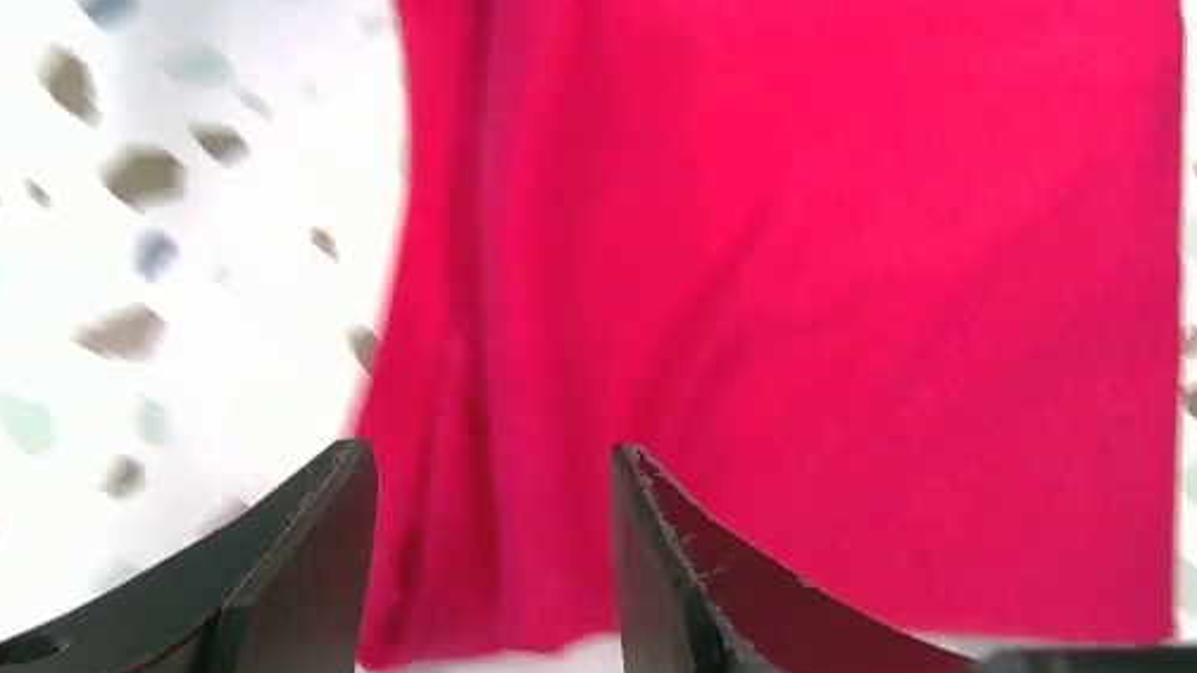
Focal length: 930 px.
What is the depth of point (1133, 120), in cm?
24.0
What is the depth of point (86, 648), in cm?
7.2
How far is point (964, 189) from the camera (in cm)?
23.2
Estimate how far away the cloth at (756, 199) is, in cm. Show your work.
Actual size ≈ 20.2 cm
Edges: (412, 199), (1179, 199)
Size in the image = 1179 - 412 = 767 px
Distance = focal length * actual size / size in the image = 930 * 20.2 / 767 = 24.5 cm
